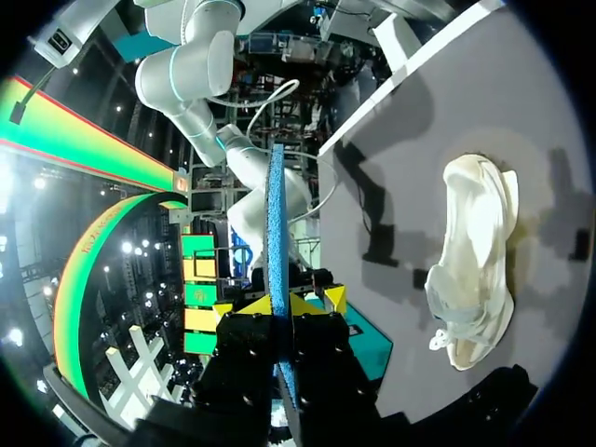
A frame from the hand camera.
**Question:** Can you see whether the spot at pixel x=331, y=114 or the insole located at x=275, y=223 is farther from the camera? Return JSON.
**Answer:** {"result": "spot at pixel x=331, y=114"}

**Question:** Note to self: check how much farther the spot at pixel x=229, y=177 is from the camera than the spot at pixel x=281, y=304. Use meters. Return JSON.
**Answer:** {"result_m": 2.10}

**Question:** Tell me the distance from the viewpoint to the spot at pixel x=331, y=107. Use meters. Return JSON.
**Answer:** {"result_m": 2.47}

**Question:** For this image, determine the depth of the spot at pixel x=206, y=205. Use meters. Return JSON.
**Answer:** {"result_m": 2.16}

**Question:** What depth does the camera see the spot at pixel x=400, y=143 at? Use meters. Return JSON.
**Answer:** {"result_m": 0.36}

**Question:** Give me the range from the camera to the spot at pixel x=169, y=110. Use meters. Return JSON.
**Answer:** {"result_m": 0.31}

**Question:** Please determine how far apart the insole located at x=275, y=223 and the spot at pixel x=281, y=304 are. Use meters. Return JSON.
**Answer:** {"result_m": 0.04}

